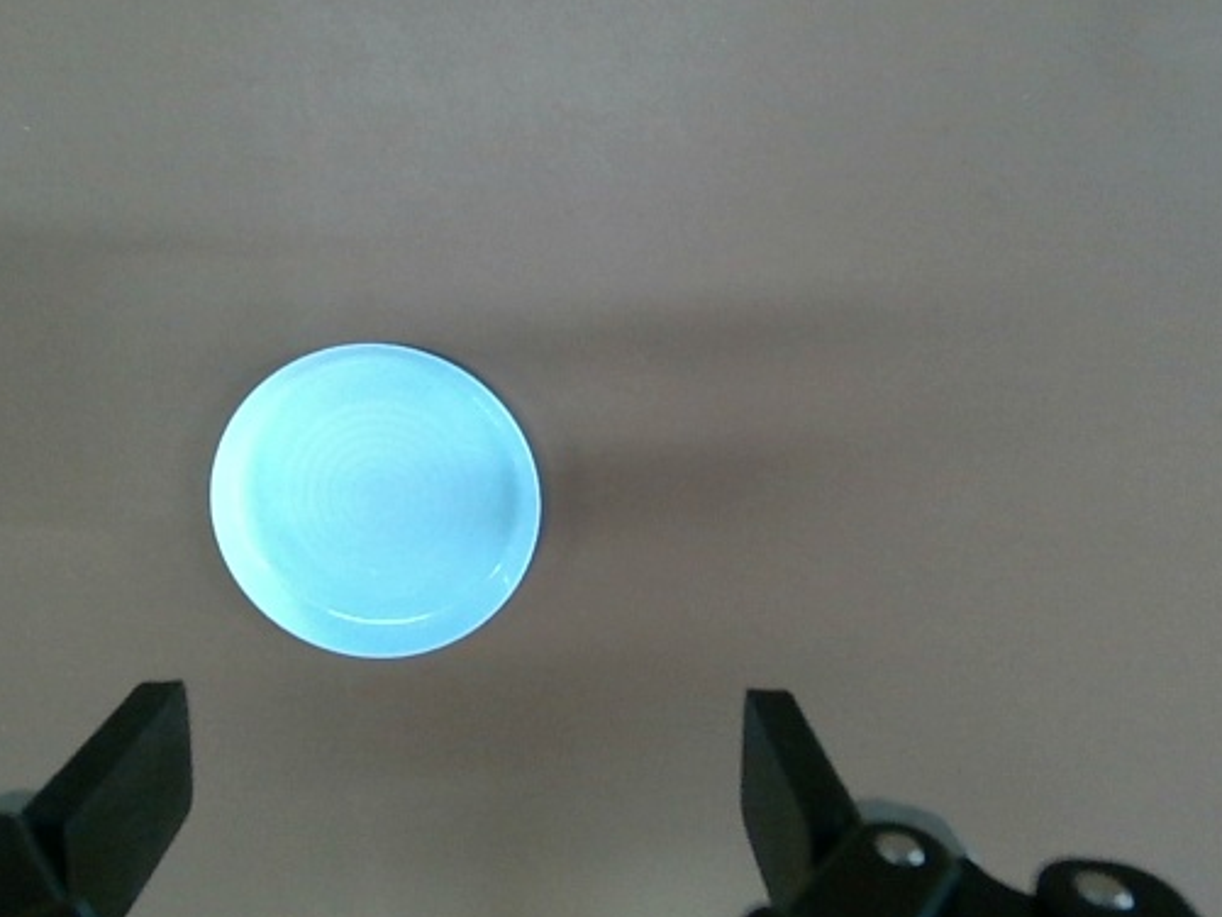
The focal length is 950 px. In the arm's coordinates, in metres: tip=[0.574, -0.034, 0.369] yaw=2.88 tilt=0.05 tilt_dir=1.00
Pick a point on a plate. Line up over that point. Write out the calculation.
Plate: pixel (376, 498)
Where the gripper would land: (522, 367)
Error right in the image: about -0.085 m
Error up in the image: about -0.077 m
Image right, in the arm's axes = (cos(yaw), sin(yaw)) = (cos(2.88), sin(2.88)) = (-0.966, 0.259)
Image up, in the arm's axes = (-sin(yaw), cos(yaw)) = (-0.259, -0.966)
Move = error right * image right + error up * image up = -0.085 * (-0.966, 0.259) + (-0.077) * (-0.259, -0.966) = (0.102, 0.052) m
Goal = tip + move = (0.574, -0.034) + (0.102, 0.052) = (0.676, 0.018) m
Length of the move = sqrt(0.102^2 + 0.052^2) = 0.114 m
Lined up already (within 0.02 m)? 0.114 >= 0.02, so no
